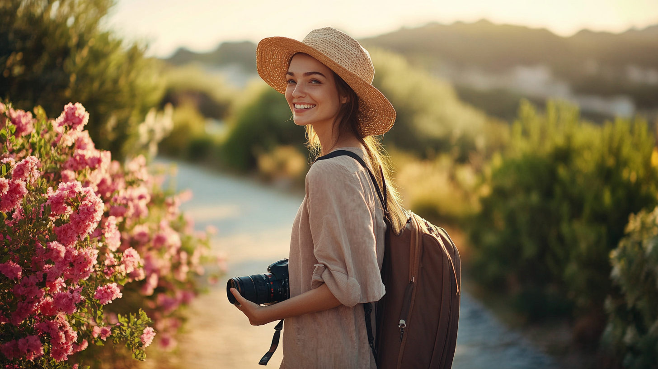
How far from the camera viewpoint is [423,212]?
23.9 ft

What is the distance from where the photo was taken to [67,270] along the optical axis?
5.79ft

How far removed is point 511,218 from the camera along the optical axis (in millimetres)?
5070

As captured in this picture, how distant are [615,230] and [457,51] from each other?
6515cm

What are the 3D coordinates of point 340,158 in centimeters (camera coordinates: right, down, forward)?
(4, -9, 158)

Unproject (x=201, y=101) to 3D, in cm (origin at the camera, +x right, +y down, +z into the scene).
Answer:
(-740, -478, 2691)

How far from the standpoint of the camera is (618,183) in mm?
3977

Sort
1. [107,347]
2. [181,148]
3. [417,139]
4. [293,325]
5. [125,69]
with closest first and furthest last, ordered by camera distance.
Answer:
1. [293,325]
2. [107,347]
3. [125,69]
4. [417,139]
5. [181,148]

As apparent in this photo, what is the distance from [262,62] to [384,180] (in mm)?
876

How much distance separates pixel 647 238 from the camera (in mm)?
3043

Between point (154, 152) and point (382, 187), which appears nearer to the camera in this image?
point (382, 187)

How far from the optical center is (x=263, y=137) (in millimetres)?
14070

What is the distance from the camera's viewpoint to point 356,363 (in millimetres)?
1566

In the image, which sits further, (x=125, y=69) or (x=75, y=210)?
(x=125, y=69)

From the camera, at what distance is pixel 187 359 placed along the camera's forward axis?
3.91m

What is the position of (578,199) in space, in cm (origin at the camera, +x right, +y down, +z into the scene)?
(233, 14, 433)

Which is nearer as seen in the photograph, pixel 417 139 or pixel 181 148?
pixel 417 139

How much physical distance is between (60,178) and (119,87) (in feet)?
8.07

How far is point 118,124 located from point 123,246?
1.93 metres

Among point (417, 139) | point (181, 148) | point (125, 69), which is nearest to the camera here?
point (125, 69)

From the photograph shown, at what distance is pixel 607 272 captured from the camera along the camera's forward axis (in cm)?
375

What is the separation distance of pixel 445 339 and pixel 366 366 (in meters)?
0.29

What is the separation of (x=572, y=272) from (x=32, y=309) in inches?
149
